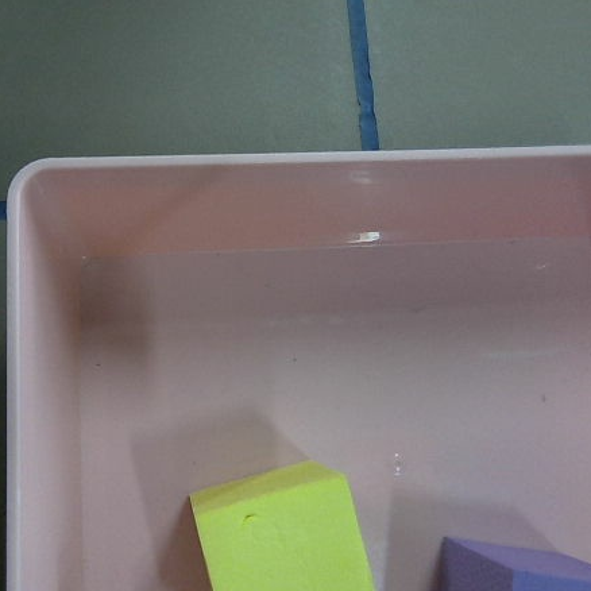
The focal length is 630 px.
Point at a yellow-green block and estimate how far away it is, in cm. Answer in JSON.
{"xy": [281, 530], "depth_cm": 24.1}
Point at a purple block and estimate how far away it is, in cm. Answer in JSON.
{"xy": [472, 564], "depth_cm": 27.6}
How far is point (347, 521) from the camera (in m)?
0.24
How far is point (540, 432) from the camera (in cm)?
31.7
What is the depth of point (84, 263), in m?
0.32
